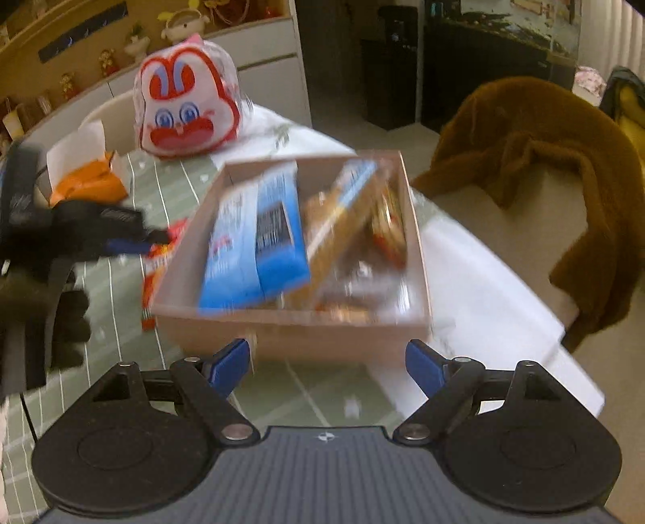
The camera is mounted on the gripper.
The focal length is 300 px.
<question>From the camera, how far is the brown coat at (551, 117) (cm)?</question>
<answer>roughly 37 centimetres</answer>
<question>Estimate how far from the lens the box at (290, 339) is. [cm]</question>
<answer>roughly 19 centimetres</answer>
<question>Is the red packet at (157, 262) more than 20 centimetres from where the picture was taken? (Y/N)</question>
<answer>Y</answer>
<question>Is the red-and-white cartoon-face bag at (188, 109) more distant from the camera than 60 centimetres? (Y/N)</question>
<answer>N</answer>
